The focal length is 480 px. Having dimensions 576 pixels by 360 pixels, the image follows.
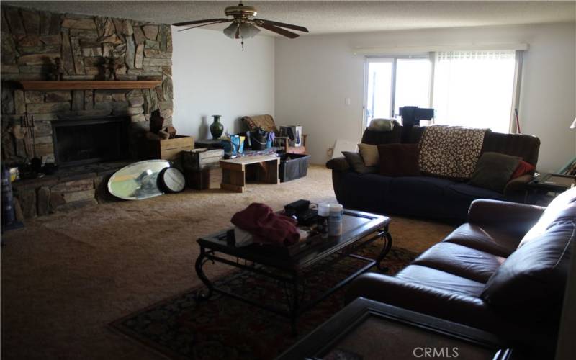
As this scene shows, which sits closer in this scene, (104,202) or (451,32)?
(104,202)

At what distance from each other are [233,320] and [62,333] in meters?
0.91

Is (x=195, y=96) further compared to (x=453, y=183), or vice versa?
(x=195, y=96)

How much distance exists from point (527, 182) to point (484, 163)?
22.4 inches

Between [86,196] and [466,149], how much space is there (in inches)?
156

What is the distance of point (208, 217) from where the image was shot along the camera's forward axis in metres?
4.71

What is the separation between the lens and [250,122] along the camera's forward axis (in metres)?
7.46

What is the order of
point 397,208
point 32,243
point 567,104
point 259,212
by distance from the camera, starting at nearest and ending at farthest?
point 259,212
point 32,243
point 397,208
point 567,104

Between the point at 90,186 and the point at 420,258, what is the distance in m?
3.75

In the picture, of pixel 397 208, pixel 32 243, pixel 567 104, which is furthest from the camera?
pixel 567 104

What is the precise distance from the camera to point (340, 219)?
293 cm

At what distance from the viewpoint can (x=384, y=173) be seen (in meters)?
4.93

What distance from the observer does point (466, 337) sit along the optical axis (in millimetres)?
1469

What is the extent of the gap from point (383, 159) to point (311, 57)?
3337mm

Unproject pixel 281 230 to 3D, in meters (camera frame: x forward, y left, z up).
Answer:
(2.62, 0.04, -0.28)

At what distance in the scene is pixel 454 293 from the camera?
1922 millimetres

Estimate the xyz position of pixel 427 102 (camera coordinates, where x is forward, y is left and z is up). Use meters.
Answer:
(6.89, -2.01, 1.12)

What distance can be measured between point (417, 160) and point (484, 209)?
67.7 inches

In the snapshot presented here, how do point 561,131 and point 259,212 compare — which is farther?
point 561,131

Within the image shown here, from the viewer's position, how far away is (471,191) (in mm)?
4324

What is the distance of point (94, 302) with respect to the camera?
114 inches

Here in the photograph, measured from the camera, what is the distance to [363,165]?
5.03 meters

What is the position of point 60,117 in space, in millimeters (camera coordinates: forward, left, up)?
(5039, 2409, 658)
